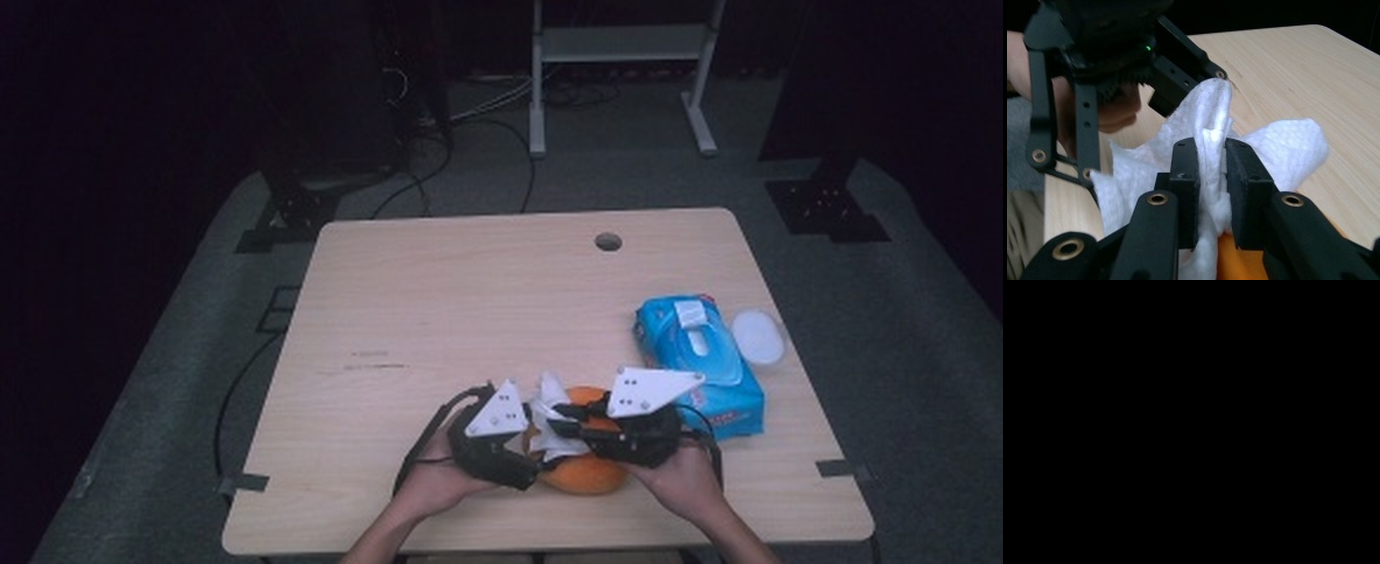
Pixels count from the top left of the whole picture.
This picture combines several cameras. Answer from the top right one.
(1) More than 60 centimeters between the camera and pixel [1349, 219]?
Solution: no
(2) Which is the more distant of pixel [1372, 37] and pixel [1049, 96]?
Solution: I think pixel [1372, 37].
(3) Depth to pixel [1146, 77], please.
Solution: 15.0 centimeters, roughly.
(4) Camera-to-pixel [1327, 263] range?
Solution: Its depth is about 4.7 centimeters.
